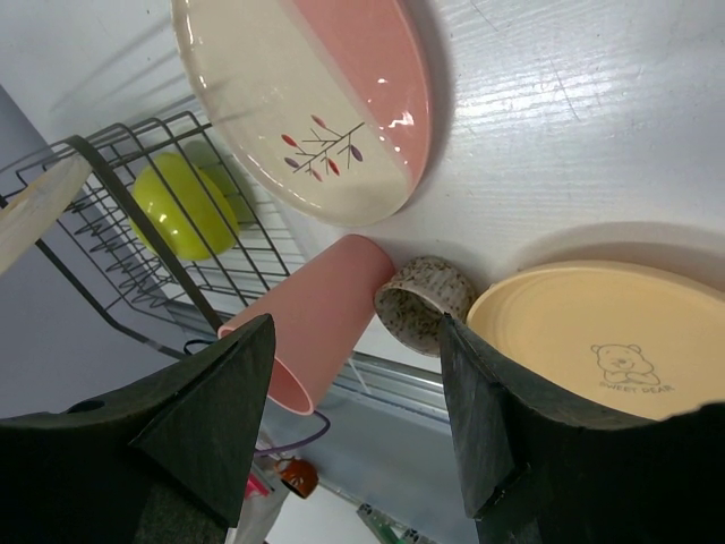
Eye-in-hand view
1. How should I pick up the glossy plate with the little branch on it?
Gently, by its rim
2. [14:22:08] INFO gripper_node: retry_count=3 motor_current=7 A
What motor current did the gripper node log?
The gripper node logged a motor current of 7 A.
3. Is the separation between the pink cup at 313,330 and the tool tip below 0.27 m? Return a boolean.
true
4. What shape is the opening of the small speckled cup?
Round
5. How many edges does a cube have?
A cube has 12 edges.
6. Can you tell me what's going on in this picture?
A gripper's two dark fingers reach toward a white surface holding a pink cup, a small speckled cup and two plates, with a black wire rack containing a yellow-green object beside them.
